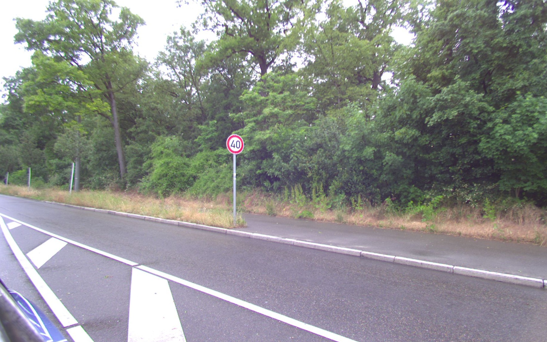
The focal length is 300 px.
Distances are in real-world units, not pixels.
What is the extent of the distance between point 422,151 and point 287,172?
5.85m

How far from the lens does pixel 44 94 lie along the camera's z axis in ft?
80.5

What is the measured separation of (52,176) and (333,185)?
47.6m

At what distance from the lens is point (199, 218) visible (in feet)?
32.4

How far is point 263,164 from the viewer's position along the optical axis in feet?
50.4

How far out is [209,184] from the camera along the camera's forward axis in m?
18.5

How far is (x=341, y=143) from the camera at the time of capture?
12186mm

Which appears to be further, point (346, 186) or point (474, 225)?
point (346, 186)

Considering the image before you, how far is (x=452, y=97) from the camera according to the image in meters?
9.11

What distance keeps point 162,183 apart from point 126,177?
994 cm

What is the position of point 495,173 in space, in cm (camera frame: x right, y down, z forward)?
(774, 9, 1038)

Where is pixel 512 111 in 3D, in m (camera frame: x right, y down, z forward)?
(7.17, -1.73, 8.94)

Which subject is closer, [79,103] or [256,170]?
[256,170]

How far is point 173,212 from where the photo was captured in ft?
36.0

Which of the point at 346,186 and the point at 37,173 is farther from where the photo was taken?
the point at 37,173

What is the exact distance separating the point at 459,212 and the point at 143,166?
23038 mm

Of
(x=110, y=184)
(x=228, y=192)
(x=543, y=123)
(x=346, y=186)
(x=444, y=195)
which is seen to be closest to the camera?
(x=543, y=123)

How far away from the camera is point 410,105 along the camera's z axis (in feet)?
35.3

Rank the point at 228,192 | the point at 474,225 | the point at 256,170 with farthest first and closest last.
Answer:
1. the point at 228,192
2. the point at 256,170
3. the point at 474,225

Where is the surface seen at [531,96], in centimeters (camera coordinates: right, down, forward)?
(758, -213, 872)

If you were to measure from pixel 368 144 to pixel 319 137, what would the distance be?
2.55 metres

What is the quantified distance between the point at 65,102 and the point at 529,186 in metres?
28.9

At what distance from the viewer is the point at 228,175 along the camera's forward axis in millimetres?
17511
